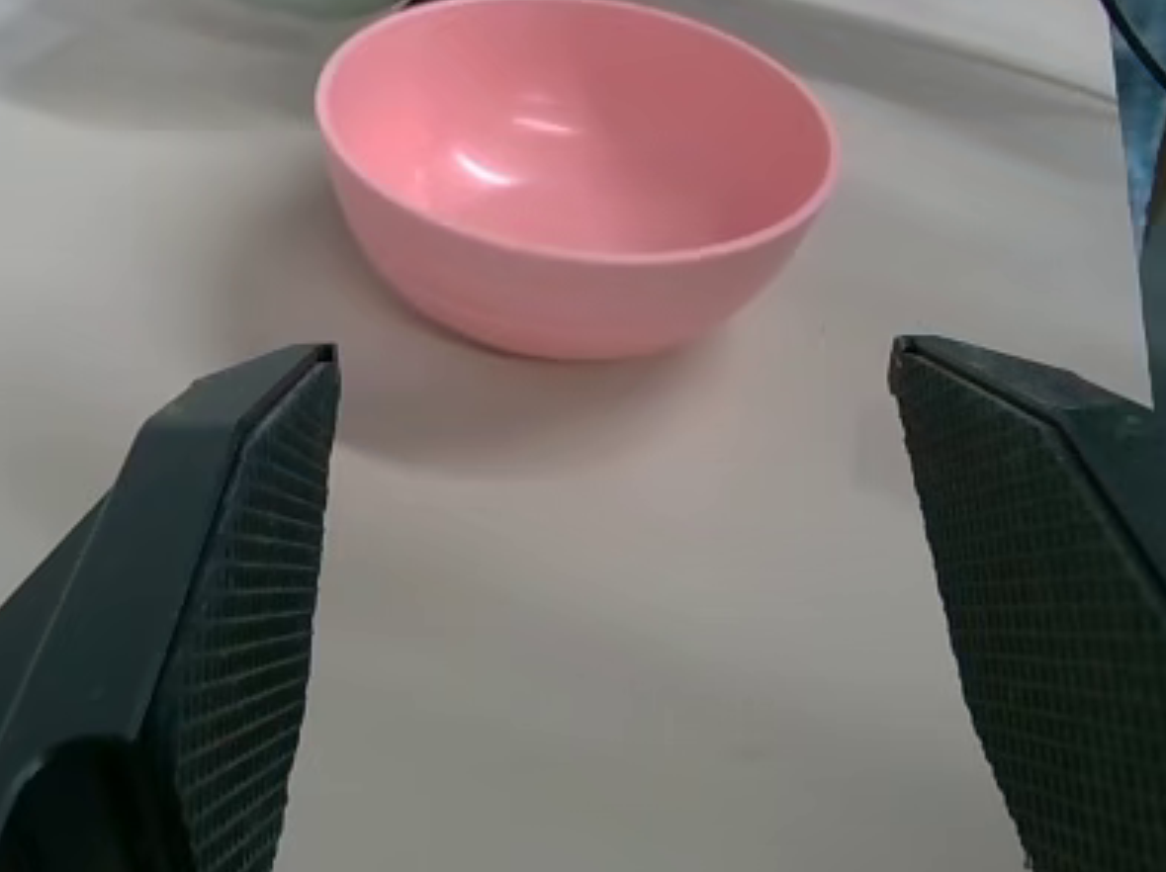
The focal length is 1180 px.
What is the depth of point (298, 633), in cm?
8.5
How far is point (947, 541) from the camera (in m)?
0.094
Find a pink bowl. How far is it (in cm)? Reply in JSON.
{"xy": [574, 176], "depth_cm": 35.5}
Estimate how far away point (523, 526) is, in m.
0.251
